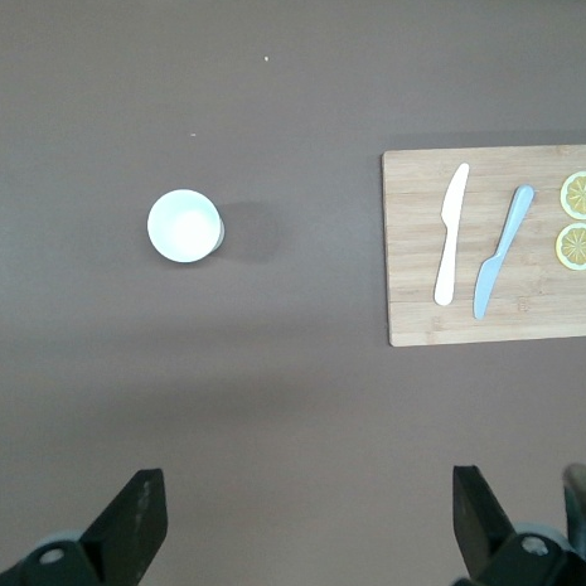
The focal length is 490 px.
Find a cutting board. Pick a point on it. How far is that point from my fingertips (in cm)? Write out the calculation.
Where the fingertips would meet: at (308, 474), depth: about 16.4 cm
Cutting board: at (543, 300), depth: about 60.6 cm
Ahead = object depth - fingertip depth = 60.6 - 16.4 = 44.2 cm
Right of the fingertips: about 26.4 cm
Down from the fingertips: about -5.5 cm
Total distance = sqrt(ahead^2 + right^2 + down^2) = sqrt(44.2^2 + 26.4^2 + (-5.5)^2) = 51.8 cm
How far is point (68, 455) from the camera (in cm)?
60.2
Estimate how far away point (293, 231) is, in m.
0.597
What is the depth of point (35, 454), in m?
0.600
